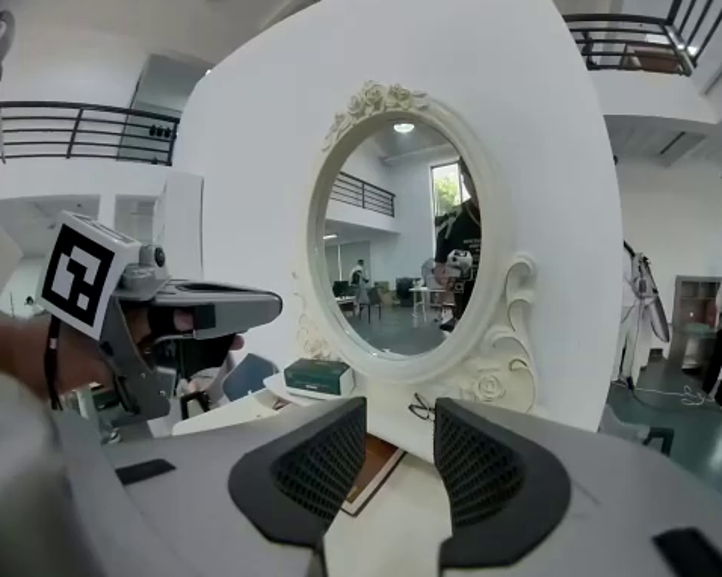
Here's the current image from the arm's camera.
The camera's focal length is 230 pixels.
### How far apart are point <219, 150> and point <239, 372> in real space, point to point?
131.8cm.

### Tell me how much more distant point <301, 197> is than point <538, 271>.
35.1cm.

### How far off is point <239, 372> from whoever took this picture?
105.6cm.

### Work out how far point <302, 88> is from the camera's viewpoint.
65.0cm.

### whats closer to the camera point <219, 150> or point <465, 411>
Point <465, 411>.

